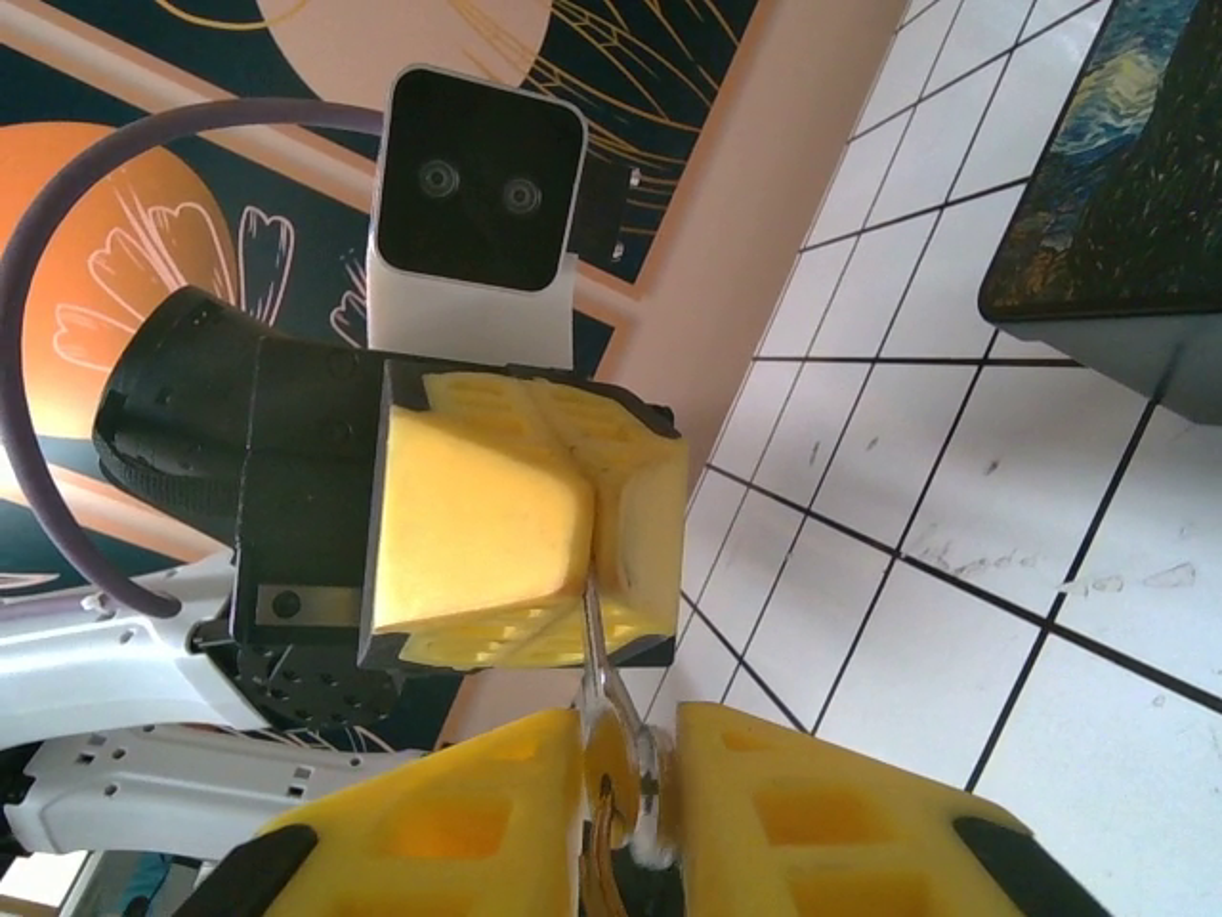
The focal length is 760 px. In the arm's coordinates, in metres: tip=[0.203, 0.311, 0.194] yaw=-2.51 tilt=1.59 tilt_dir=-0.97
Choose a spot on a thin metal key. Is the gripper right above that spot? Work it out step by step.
Thin metal key: at (594, 652)
Going straight down, the gripper lands: right of the picture
Offset right in the picture: about 0.008 m (as if seen from straight overhead; perspective puts the point's pixel left of the landing spot)
Offset up in the picture: about 0.005 m
Picture right, in the arm's axes = (cos(yaw), sin(yaw)) = (cos(-2.51), sin(-2.51)) = (-0.807, -0.590)
Picture up, in the arm's axes = (-sin(yaw), cos(yaw)) = (0.590, -0.807)
Move = offset right * picture right + offset up * picture up = 0.008 * (-0.807, -0.590) + 0.005 * (0.590, -0.807) = (-0.004, -0.009) m
Goal = tip + move = (0.203, 0.311) + (-0.004, -0.009) = (0.199, 0.302) m
Length of the move = sqrt((-0.004)^2 + (-0.009)^2) = 0.010 m
Lined up (within 0.02 m)? 0.010 < 0.02, so yes
